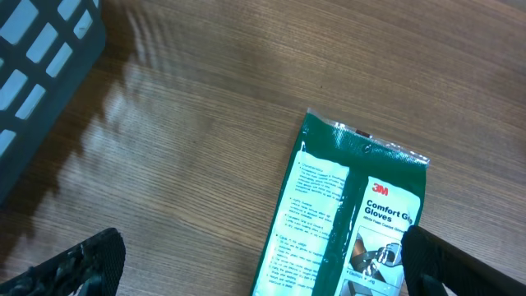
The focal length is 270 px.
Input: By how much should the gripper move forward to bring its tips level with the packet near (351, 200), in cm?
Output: 12.6 cm.
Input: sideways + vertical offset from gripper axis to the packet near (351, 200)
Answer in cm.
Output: Right: 7.9 cm, down: 7.6 cm.
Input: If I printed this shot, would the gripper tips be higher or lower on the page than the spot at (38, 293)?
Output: Higher.
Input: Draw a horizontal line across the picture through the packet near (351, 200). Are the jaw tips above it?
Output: No.
